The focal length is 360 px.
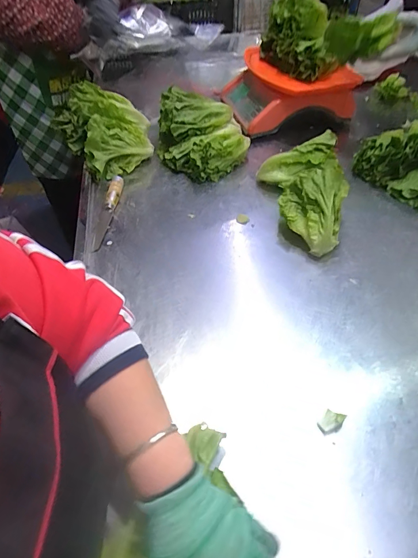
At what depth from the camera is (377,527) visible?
1.252 ft

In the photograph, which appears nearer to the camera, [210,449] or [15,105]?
[210,449]

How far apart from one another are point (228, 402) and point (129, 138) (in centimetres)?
61.7

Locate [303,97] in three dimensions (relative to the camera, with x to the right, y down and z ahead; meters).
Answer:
(0.229, -0.439, 0.875)

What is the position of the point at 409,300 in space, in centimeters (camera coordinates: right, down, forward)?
(32.1, 3.5, 58.0)

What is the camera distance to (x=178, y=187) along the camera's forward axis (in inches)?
30.77

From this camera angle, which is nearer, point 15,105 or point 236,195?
point 236,195

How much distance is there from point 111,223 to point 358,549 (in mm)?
618

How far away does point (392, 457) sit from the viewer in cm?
42.4

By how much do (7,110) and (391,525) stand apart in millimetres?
1379

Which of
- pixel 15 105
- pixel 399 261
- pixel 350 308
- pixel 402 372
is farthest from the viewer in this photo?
pixel 15 105

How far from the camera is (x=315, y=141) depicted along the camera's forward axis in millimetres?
735

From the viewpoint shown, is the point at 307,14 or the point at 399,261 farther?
the point at 307,14

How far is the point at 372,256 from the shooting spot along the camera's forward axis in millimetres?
652

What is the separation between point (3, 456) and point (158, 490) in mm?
164

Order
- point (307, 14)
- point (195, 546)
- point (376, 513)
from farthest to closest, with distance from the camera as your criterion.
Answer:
1. point (307, 14)
2. point (376, 513)
3. point (195, 546)

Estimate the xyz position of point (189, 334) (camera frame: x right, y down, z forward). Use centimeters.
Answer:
(-2.9, 8.2, 53.8)

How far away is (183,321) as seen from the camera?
0.554 meters

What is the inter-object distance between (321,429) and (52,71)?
120.9cm

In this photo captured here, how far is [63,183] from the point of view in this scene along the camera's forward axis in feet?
4.600

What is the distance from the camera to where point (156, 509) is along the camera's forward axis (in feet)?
1.016

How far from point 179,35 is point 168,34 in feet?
0.273

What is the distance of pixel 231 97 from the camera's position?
1012 mm
